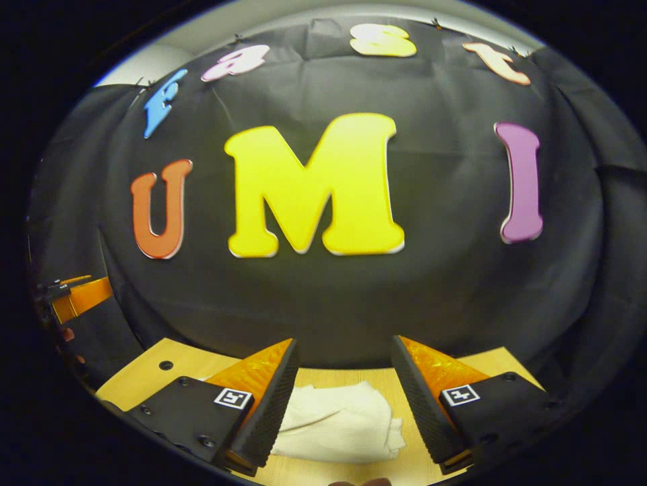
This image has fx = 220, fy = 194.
The camera sees the point at <448, 295> at a depth of 39.0cm.
Taking depth into account, the point at <393, 167> and the point at <331, 260> are 23.6cm apart.
The distance between the lens and the point at <311, 145> is 40.2cm.
